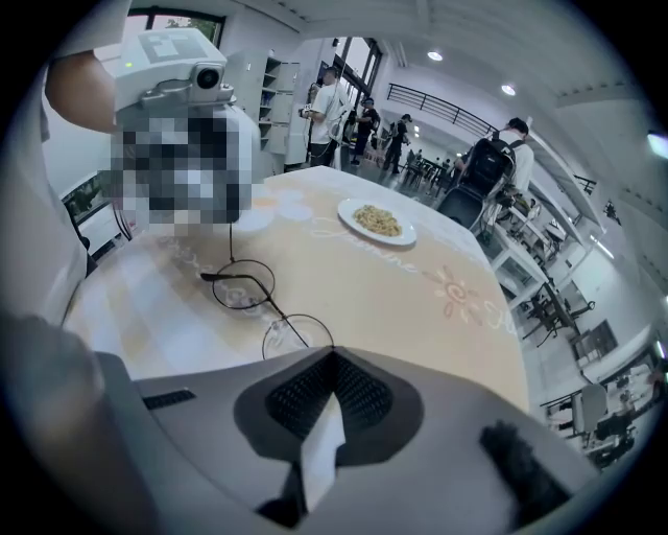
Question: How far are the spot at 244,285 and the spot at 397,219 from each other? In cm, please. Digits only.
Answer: 27.8

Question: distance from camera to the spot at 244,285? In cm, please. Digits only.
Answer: 13.7

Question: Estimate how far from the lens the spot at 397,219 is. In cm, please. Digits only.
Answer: 28.8

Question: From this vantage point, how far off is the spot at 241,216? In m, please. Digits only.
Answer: 0.209

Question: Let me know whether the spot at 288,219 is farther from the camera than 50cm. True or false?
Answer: False.

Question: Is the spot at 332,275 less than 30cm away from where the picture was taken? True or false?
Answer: True.

